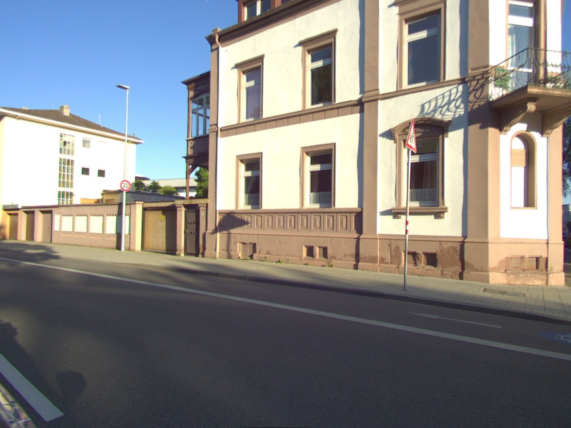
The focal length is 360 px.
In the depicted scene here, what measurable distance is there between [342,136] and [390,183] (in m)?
2.31

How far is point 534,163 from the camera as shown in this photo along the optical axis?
388 inches

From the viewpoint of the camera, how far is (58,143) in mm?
33010

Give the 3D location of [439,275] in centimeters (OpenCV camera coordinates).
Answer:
(429, 167, 1003)

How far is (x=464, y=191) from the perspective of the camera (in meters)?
9.84

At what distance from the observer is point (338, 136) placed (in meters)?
12.1

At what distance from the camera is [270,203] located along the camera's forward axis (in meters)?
13.6

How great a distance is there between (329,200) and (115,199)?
29004 mm

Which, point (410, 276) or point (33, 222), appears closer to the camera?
point (410, 276)

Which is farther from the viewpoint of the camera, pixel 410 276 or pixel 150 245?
pixel 150 245

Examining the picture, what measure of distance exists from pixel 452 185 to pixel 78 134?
35736mm

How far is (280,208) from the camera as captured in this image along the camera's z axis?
13.3 metres

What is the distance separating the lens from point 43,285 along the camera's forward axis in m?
8.23

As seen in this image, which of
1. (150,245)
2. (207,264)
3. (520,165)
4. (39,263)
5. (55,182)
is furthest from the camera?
(55,182)

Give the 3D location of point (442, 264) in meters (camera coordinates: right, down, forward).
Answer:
(4.36, 1.38, 10.02)

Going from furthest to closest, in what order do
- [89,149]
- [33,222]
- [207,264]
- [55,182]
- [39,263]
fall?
[89,149] > [55,182] > [33,222] > [39,263] > [207,264]

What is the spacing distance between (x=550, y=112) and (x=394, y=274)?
5.91m

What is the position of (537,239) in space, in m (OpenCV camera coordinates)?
(6.75, 0.67, 9.72)

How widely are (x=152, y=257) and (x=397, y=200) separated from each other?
11290mm

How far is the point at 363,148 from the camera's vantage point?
37.7 ft

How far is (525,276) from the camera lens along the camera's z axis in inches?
375

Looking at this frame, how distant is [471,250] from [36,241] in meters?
28.3

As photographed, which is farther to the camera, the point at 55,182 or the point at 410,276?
the point at 55,182
